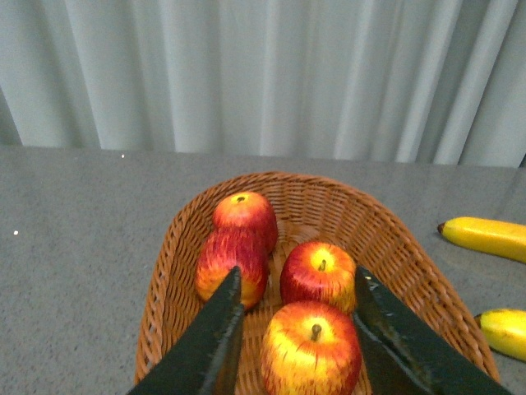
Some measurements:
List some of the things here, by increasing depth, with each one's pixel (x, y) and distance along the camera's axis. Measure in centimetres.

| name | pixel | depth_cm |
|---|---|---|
| red yellow apple | [310, 347] | 19.9 |
| red yellow apple | [315, 270] | 27.0 |
| red yellow apple | [226, 248] | 27.7 |
| yellow banana | [504, 330] | 27.8 |
| red yellow apple | [252, 210] | 32.9 |
| yellow banana | [494, 237] | 39.0 |
| brown wicker basket | [306, 206] | 41.3 |
| white curtain | [401, 81] | 56.6 |

